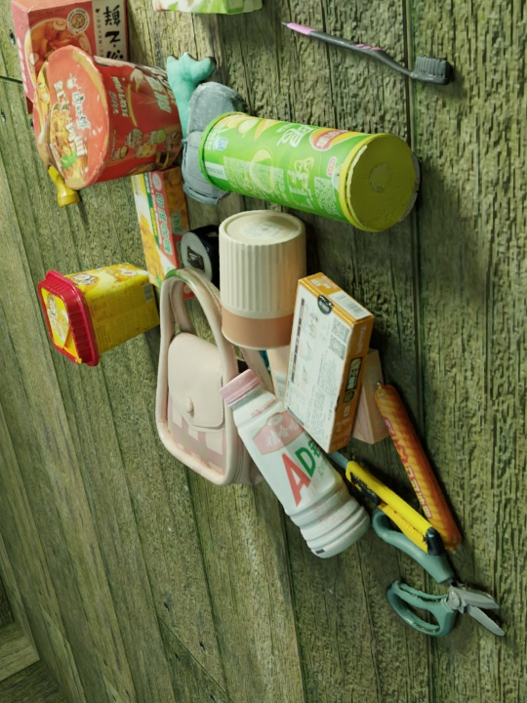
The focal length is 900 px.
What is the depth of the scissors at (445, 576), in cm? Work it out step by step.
Opposite edges: (373, 512), (504, 635)
True size parallel to the image plane ≈ 16.6 cm
Apparent size = √((504 − 373)² + (635 − 512)²) = 180 px
Depth = focal length × true size / apparent size = 900 × 16.6 / 180 = 83.0 cm
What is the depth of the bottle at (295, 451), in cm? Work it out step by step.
Opposite edges: (235, 377), (349, 547)
True size parallel to the image plane ≈ 20.4 cm
Apparent size = √((349 − 235)² + (547 − 377)²) = 205 px
Depth = focal length × true size / apparent size = 900 × 20.4 / 205 = 89.6 cm
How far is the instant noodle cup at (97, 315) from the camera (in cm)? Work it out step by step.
Opposite edges: (43, 315), (159, 315)
True size parallel to the image plane ≈ 15.0 cm
Apparent size = 159 − 43 = 116 px
Depth = focal length × true size / apparent size = 900 × 15.0 / 116 = 116.4 cm
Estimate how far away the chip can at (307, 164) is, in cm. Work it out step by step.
Opposite edges: (198, 154), (419, 186)
True size parallel to the image plane ≈ 18.3 cm
Apparent size = √((419 − 198)² + (186 − 154)²) = 223 px
Depth = focal length × true size / apparent size = 900 × 18.3 / 223 = 73.9 cm
